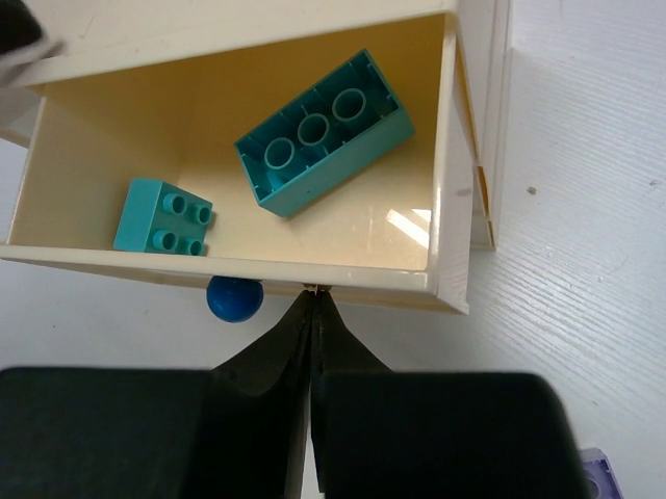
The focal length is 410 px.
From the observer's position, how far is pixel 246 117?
20.9cm

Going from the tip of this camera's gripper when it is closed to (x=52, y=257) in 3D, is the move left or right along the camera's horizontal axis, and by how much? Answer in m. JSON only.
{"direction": "left", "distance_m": 0.095}

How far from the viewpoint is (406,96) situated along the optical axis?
174 millimetres

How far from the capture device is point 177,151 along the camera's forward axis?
0.710ft

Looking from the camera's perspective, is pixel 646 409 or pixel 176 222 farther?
pixel 646 409

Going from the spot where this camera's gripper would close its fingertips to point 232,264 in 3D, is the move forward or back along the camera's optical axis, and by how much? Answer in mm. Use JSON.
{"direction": "back", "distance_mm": 35}

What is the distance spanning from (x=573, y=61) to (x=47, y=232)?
35.5 centimetres

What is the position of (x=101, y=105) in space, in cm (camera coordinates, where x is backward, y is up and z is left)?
(-18.1, 6.7, 10.4)

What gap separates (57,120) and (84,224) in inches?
1.75

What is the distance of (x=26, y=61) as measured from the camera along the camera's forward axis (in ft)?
0.48

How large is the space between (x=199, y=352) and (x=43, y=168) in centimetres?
25.2

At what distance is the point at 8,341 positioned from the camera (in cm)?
50.0

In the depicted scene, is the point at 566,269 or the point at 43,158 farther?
the point at 566,269

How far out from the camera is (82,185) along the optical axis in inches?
7.04

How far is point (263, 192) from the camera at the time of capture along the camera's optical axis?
0.573 ft

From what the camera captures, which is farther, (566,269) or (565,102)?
(565,102)

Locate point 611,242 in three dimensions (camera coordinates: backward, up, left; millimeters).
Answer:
(-269, 9, -185)

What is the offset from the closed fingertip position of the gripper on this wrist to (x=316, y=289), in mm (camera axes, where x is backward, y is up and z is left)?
(7, 5, -1)

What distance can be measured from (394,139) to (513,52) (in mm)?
218

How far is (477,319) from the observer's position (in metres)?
0.29

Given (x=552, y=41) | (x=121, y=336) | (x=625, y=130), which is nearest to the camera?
(x=625, y=130)

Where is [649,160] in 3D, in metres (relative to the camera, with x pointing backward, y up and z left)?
(-0.270, 0.064, -0.212)

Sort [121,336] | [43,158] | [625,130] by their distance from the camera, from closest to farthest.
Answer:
[43,158], [625,130], [121,336]

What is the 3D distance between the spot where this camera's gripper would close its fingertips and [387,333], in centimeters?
17.9

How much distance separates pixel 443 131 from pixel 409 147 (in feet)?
0.25

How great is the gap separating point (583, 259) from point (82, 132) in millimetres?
301

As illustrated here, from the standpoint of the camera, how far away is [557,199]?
288 mm
